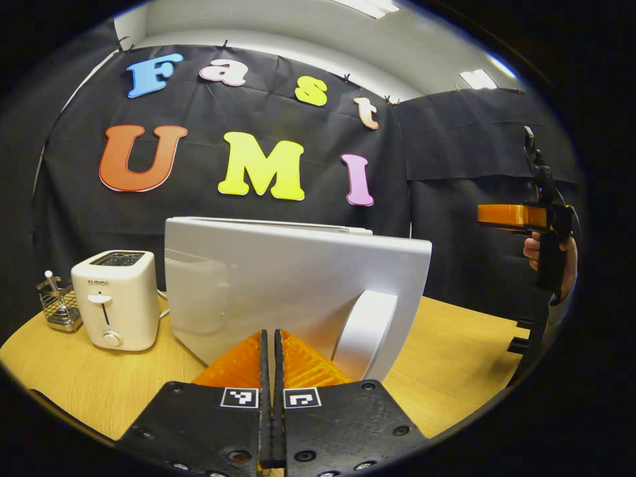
Find the depth of point (330, 218).
Approx. 895 mm.

What's the depth to point (330, 330)?
Approx. 145 mm.

Now find how far point (181, 377) is from point (330, 330).
Approx. 234 mm.

How far from the camera would you say point (399, 138) is?
Approx. 1165 mm.

